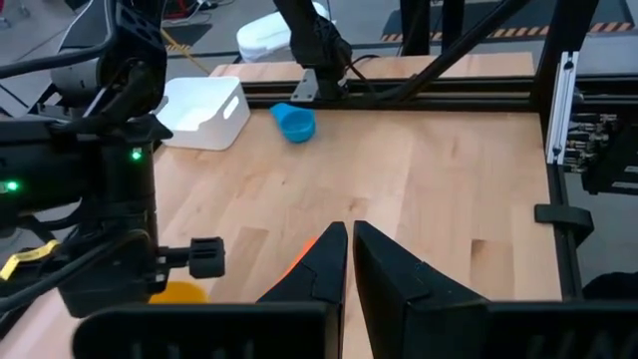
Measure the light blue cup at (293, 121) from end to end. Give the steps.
Real size ≈ 6.9 cm
Edge pixels: (280, 128), (313, 111)
Size in pixels = √((313 − 280)² + (128 − 111)²) = 37 px
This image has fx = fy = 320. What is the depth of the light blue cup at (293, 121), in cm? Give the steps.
Distance from the camera = focal length × real size ÷ size in pixels = 320 × 6.9 ÷ 37 = 59.7 cm
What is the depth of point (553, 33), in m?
0.42
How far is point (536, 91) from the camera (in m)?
0.49
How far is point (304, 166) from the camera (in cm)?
56.2
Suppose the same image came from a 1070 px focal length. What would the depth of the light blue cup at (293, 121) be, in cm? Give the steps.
Distance from the camera = focal length × real size ÷ size in pixels = 1070 × 6.9 ÷ 37 = 199.5 cm
